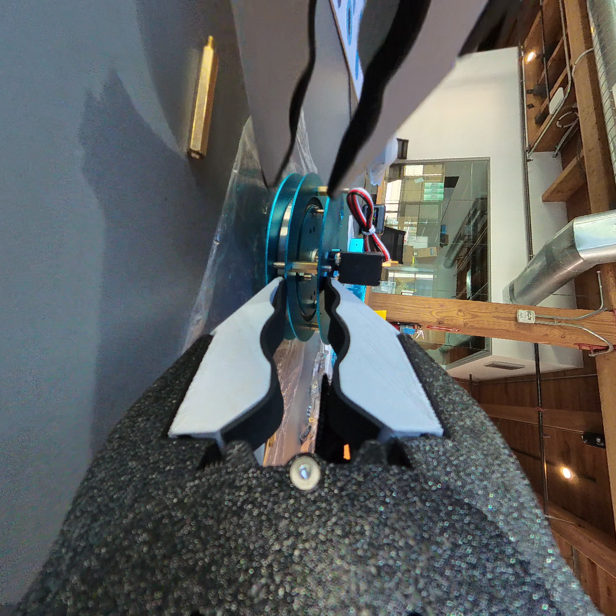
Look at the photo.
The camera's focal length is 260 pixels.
Query: Depth estimate for the point at [600, 197], please. Give it in cm. Reply in plain English.
Result: About 270 cm from the camera.
Query: Which is the far one, the point at [421, 439] or the point at [194, 349]? Reply in plain English.
Result: The point at [194, 349], I'd say.
Query: Can you tell how far the point at [515, 308] is from the camera (cm)? Reply in plain English.
Result: 243 cm or so.
Query: How far from the camera would you say the point at [355, 2] is (cm)? Reply in plain English.
Result: Somewhere near 33 cm.
Query: Report the depth value at the point at [456, 148]. Give it in cm. Reply in plain English.
Result: About 482 cm from the camera.
Query: What distance is the point at [448, 202] from the camera at (cm)? Reply in plain English.
Result: The depth is 490 cm.
